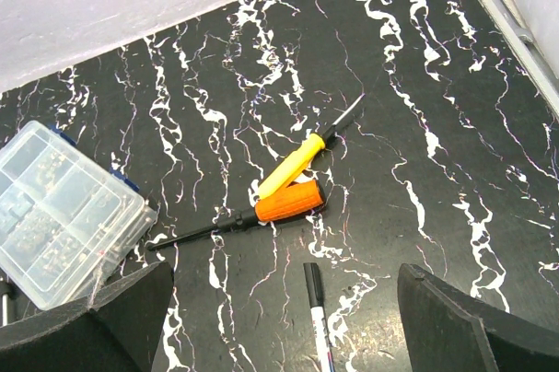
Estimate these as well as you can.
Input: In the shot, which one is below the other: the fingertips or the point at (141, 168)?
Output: The fingertips
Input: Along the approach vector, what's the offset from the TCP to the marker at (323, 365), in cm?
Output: About 3.6 cm
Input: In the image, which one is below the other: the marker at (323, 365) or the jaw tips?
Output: The marker at (323, 365)
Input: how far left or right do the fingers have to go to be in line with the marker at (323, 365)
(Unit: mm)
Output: Right: 25 mm
